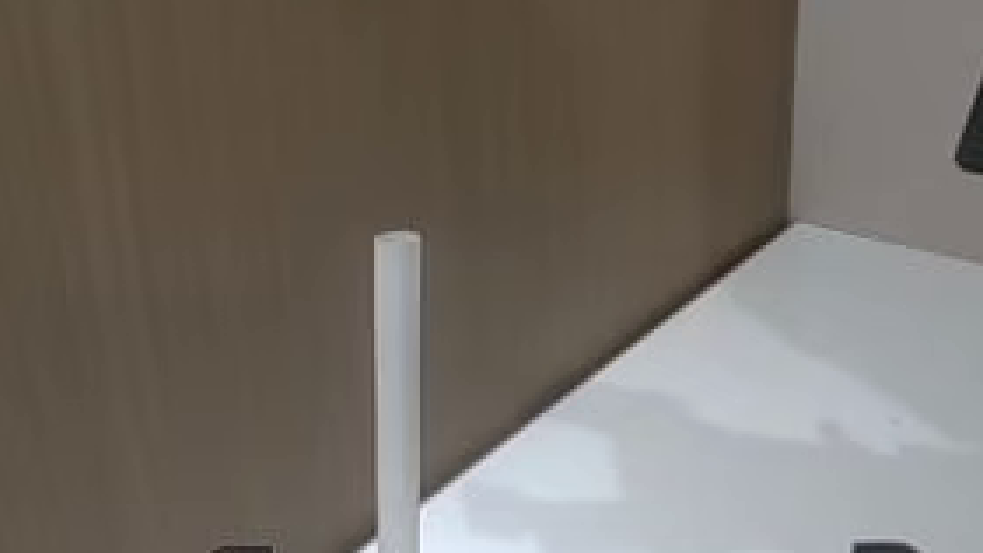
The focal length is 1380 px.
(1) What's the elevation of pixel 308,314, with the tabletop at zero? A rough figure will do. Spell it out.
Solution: Nine centimetres
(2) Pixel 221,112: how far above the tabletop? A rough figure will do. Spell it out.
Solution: Seventeen centimetres
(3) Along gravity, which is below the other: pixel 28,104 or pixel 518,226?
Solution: Pixel 518,226
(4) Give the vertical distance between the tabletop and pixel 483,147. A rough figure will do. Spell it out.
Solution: Twelve centimetres
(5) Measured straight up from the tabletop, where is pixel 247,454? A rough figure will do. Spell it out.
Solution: Five centimetres
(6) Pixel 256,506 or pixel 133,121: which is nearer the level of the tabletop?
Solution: Pixel 256,506
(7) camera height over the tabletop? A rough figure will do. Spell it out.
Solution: Thirty centimetres
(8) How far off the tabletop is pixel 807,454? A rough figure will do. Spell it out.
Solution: Zero centimetres
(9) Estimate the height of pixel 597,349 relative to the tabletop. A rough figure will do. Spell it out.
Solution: Zero centimetres
